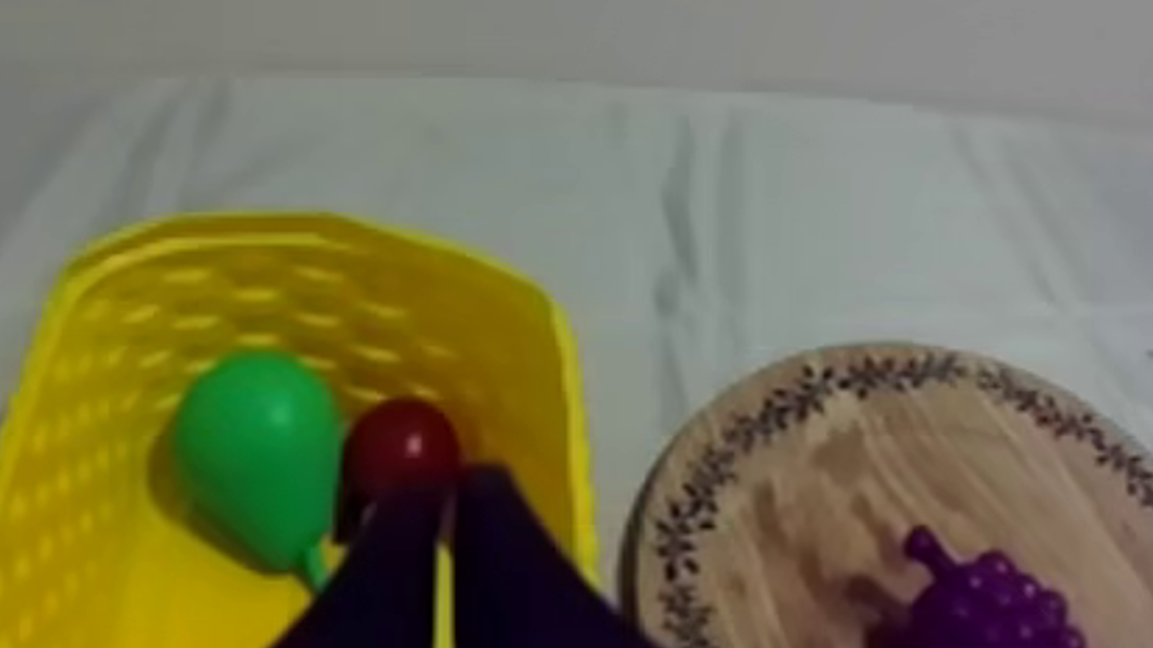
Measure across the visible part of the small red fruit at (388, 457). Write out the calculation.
Physical size ≈ 5.1 cm
Endpoints: (341, 484), (451, 423)
Size in the image = √((451 - 341)² + (484 - 423)²) = 126 px
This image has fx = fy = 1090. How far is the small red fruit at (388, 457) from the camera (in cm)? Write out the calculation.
Depth = focal length × physical size / size in the image = 1090 × 5.1 / 126 = 44.1 cm
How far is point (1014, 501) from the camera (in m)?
0.459
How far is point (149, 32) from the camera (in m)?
0.728
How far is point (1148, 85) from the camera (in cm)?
73.1
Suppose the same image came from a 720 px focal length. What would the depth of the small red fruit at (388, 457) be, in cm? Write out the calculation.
Depth = focal length × physical size / size in the image = 720 × 5.1 / 126 = 29.1 cm
